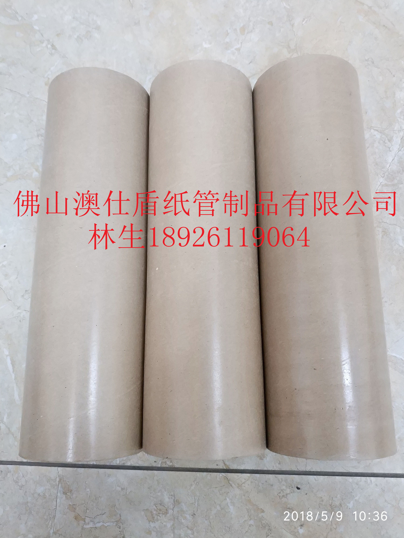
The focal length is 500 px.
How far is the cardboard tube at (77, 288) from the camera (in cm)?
43.6
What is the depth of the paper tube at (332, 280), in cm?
42.7
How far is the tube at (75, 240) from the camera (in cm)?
43.6
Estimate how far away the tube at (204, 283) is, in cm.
43.1
